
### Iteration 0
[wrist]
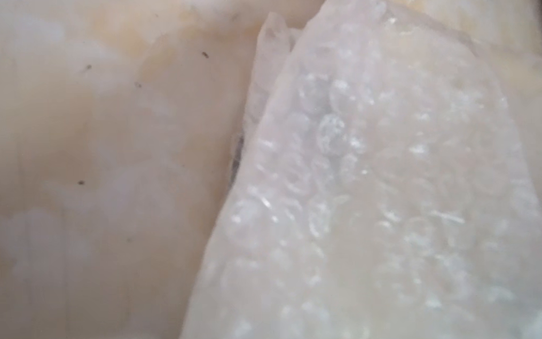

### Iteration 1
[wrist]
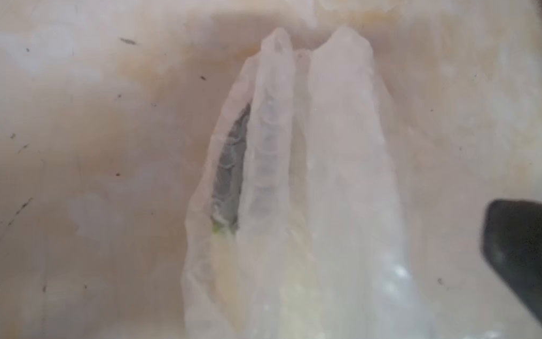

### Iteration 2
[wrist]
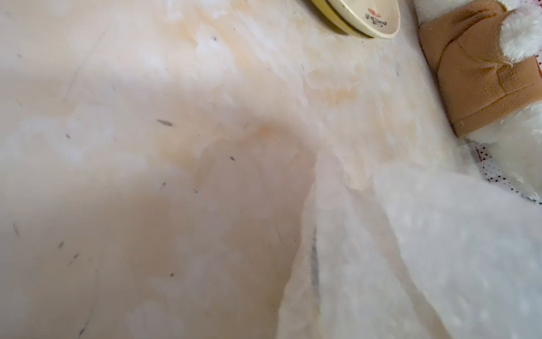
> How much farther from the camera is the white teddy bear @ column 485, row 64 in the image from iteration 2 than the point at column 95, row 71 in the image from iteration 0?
28.4 centimeters
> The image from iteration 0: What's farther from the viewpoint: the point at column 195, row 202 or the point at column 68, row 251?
the point at column 195, row 202
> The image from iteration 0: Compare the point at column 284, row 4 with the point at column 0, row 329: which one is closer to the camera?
the point at column 0, row 329
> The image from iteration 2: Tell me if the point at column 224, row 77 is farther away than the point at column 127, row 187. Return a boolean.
true
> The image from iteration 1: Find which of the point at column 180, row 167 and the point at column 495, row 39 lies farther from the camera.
the point at column 495, row 39
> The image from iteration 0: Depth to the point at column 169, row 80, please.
11.3 centimeters
